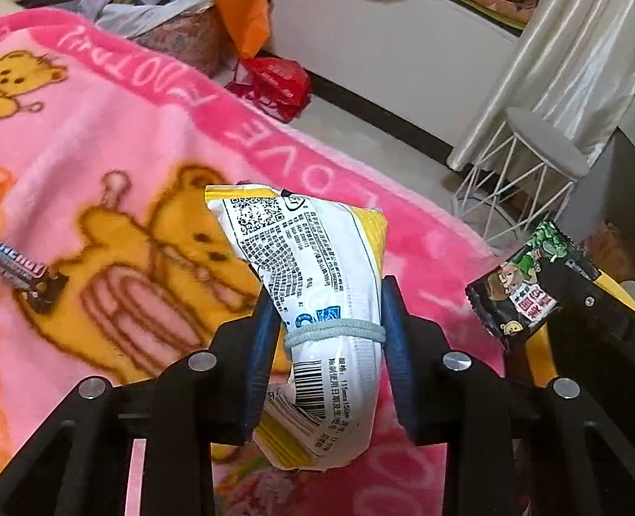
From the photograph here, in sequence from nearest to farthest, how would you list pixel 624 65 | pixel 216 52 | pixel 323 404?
1. pixel 323 404
2. pixel 624 65
3. pixel 216 52

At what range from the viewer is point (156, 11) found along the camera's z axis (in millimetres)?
948

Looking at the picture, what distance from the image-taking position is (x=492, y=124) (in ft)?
3.567

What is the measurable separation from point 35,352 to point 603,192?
5.496 feet

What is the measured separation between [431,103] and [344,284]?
57.89 inches

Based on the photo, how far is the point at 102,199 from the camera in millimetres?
238

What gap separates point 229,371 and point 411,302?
22.5 centimetres

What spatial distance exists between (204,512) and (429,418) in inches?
1.80

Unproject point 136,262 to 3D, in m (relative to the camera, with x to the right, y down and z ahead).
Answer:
(-0.117, 0.006, 0.221)

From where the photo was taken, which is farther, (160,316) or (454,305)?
(454,305)

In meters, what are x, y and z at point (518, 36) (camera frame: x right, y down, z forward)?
(0.740, -0.781, 1.024)

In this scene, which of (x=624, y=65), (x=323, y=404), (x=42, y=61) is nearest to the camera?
(x=323, y=404)

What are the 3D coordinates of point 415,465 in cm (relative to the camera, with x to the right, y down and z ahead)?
(5.8, 13.0, 19.7)

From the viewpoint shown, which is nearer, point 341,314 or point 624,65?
point 341,314

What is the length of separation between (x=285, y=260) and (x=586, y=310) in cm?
15.9

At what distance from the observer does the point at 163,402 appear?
6.7 cm

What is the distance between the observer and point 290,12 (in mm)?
1332

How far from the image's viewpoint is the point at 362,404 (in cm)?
9.4

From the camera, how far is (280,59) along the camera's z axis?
1382 mm

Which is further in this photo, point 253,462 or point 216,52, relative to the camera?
point 216,52

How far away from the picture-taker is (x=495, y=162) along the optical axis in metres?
1.158

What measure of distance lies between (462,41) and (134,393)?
4.823ft

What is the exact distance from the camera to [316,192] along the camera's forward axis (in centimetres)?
32.1
